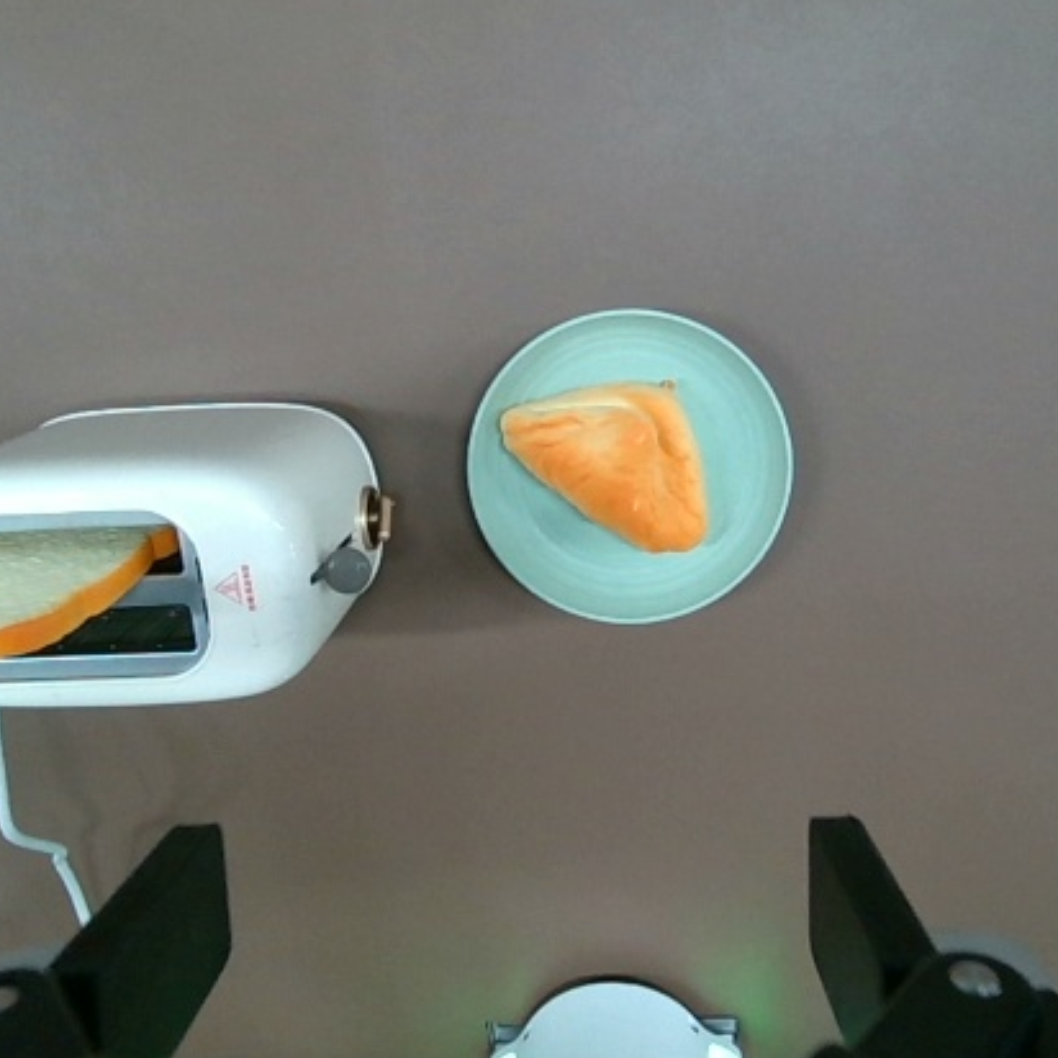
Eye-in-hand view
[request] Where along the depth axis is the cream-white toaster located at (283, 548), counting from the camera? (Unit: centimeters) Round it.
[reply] 49 cm
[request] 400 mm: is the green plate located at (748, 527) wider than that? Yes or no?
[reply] No
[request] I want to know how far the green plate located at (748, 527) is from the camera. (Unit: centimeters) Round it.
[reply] 63 cm
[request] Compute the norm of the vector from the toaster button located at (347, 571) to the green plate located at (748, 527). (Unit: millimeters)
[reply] 254 mm
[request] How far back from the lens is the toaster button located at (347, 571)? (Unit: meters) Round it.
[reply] 0.51 m
